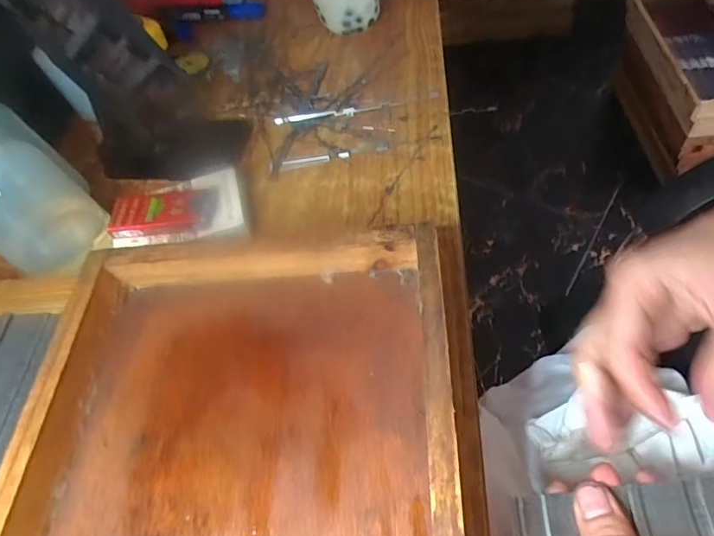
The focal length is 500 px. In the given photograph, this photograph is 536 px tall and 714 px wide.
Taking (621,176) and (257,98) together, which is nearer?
(257,98)

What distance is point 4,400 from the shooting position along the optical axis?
323mm

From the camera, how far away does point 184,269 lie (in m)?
0.29

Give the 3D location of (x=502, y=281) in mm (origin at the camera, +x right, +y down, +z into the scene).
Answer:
(341, 29, 1142)

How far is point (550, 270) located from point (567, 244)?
0.283 ft

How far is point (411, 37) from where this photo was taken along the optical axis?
0.46 meters

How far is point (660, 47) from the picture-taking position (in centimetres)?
113.4

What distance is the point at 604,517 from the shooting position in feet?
0.77

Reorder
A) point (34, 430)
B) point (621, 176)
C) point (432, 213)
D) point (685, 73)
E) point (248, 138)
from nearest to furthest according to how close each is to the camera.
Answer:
point (34, 430) < point (432, 213) < point (248, 138) < point (685, 73) < point (621, 176)

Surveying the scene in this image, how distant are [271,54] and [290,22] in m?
0.05

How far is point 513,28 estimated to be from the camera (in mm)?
1465

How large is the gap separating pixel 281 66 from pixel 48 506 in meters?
0.38

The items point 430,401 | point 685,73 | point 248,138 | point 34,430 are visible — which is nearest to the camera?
point 430,401

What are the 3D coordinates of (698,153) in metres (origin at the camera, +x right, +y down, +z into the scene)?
(0.751, -0.252, 1.018)

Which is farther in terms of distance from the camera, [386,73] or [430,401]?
[386,73]

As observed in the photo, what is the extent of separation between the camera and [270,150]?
412 mm

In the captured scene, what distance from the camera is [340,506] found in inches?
9.04

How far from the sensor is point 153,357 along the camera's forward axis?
0.936ft

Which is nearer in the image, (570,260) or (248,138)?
(248,138)

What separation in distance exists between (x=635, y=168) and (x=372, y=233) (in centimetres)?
122.6

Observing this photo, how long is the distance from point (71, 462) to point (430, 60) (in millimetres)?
393

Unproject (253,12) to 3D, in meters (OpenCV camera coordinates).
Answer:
(-0.104, -0.262, 0.509)

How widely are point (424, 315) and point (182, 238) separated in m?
0.19
